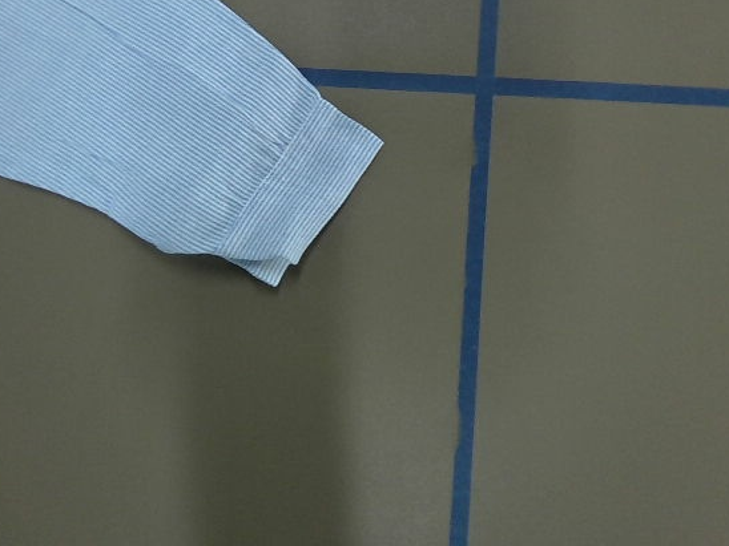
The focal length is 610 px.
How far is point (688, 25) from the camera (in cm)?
34.1
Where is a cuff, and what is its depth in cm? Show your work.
Position in the image: (331, 150)
Endpoints: (248, 270), (352, 121)
Apparent span = √((352 − 248)² + (270 − 121)²) = 182 px
Physical span ≈ 10.2 cm
Distance from the camera = focal length × physical span / apparent span = 610 × 10.2 / 182 = 34.2 cm
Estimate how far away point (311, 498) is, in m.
0.346
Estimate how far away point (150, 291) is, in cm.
35.3
